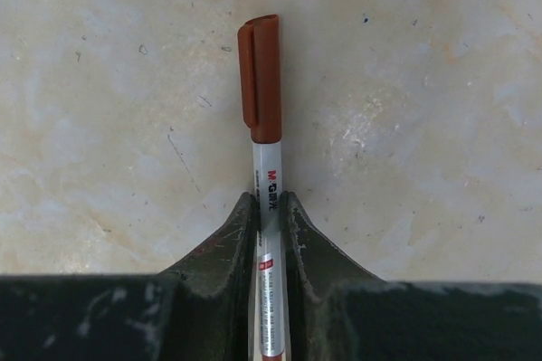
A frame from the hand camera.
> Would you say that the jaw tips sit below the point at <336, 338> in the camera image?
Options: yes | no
no
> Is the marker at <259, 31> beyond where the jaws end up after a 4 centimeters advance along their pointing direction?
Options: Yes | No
No
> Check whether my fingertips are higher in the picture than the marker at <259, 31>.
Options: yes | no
no
